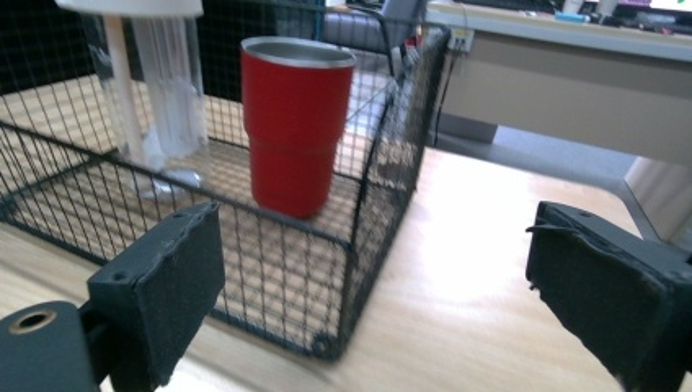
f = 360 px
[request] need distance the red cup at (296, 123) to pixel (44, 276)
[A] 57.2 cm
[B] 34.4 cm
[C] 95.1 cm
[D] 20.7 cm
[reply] D
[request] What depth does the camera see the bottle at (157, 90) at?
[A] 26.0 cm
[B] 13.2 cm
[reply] A
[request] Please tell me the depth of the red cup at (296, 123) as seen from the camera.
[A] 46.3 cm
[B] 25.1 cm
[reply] B
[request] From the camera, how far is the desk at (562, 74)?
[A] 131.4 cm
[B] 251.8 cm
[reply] A
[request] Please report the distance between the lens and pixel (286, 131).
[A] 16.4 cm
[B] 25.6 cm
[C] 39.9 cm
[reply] B
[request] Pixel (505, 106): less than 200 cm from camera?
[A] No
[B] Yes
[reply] B
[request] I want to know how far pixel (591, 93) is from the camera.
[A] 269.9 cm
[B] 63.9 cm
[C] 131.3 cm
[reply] C
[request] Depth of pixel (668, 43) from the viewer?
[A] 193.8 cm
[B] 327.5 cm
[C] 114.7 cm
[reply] C
